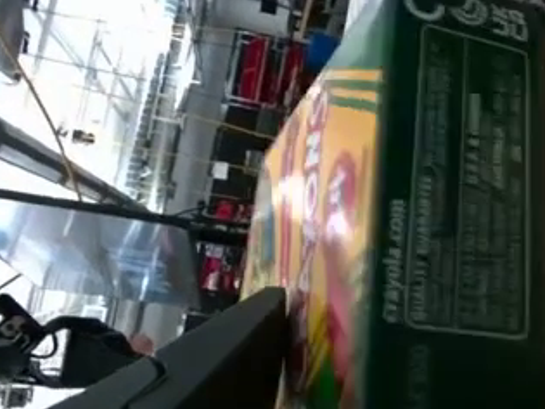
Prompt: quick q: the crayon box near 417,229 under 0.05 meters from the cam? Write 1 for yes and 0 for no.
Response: 0

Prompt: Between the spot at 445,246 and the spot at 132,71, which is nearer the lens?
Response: The spot at 445,246

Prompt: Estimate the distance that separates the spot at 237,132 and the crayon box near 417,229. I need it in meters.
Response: 4.57 meters

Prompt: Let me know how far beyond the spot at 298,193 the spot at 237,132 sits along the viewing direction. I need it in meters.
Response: 4.49 meters

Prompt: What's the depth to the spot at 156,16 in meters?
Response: 4.59 meters

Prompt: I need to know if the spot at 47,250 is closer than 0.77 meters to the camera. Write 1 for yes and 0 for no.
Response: 0

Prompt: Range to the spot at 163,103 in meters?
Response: 4.53 meters

